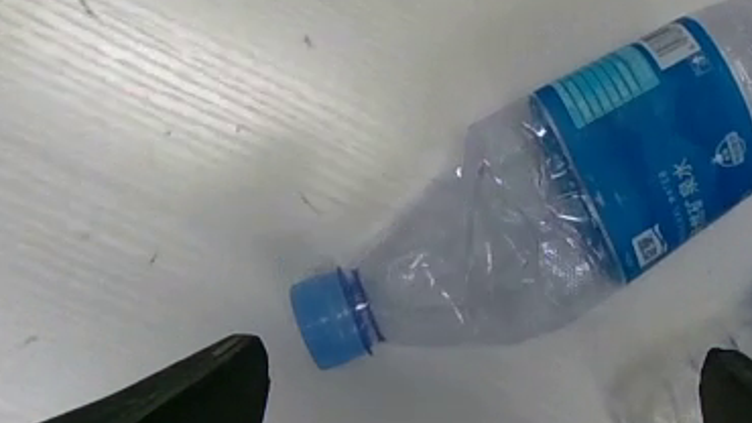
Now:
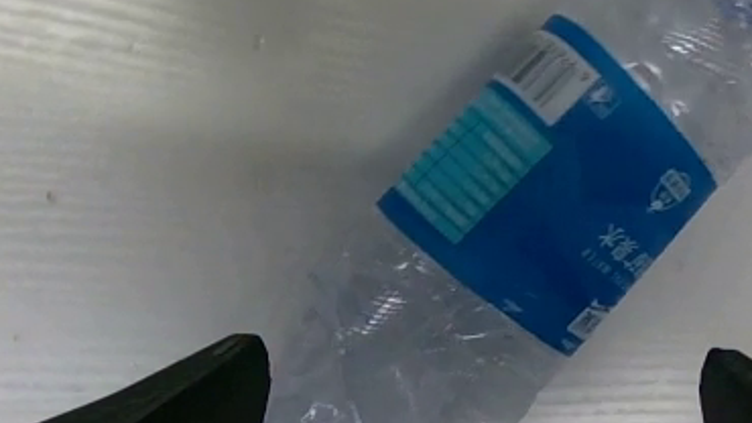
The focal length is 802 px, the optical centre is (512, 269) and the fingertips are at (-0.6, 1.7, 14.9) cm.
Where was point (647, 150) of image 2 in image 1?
[722, 110]
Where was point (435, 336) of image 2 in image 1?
[539, 207]
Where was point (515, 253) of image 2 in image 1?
[615, 152]
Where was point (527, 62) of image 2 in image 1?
[656, 32]
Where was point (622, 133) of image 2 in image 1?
[708, 91]
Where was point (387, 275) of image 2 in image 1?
[522, 139]
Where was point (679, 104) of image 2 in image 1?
[750, 90]
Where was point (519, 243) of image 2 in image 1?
[619, 145]
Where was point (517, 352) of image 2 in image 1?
[597, 244]
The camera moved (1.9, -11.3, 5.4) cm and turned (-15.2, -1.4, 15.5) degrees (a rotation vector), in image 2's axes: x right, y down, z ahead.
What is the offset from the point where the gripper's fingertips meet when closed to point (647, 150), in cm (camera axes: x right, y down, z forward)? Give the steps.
Same point in image 1: (722, 110)
Lens distortion: small
Without the rotation = (722, 110) rotated by (15.2, 1.4, -15.5) degrees = (680, -190)
Parallax in y = -190 − 150 = -340 px
Pixels from centre = -190 − 269 = -459 px
Depth = (focal length × move down − pixels from centre × move ahead) / parallax = (802 × (-11.3) − (-459) × 5.4) / (-340) = (-9062.6 − (-2478.6)) / (-340) = -6584 / (-340) = 19.4 cm
Right of the camera = (x − centre x) × depth / focal length = (647 − 512) × 19.4 / 802 = 3.3 cm
Down from the camera = (y − centre y) × depth / focal length = (150 − 269) × 19.4 / 802 = -2.9 cm
Offset = (right, down, depth) − fingertips = (3.3, -2.9, 19.4) − (-0.6, 1.7, 14.9) = (3.9, -4.6, 4.5) cm
Between the fingers? no
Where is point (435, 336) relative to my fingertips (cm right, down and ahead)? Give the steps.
Same point in image 1: (539, 207)
Lens distortion: small
Without the rotation = (539, 207) rotated by (15.2, 1.4, -15.5) degrees = (512, -23)
Parallax in y = -23 − 336 = -359 px
Pixels from centre = -23 − 269 = -292 px
Depth = (focal length × move down − pixels from centre × move ahead) / parallax = (802 × (-11.3) − (-292) × 5.4) / (-359) = (-9062.6 − (-1576.8)) / (-359) = -7485.8 / (-359) = 20.9 cm
Right of the camera = (x − centre x) × depth / focal length = (435 − 512) × 20.9 / 802 = -2.0 cm
Down from the camera = (y − centre y) × depth / focal length = (336 − 269) × 20.9 / 802 = 1.7 cm
Offset = (right, down, depth) − fingertips = (-2.0, 1.7, 20.9) − (-0.6, 1.7, 14.9) = (-1.4, 0.0, 6.0) cm
Between the fingers? no
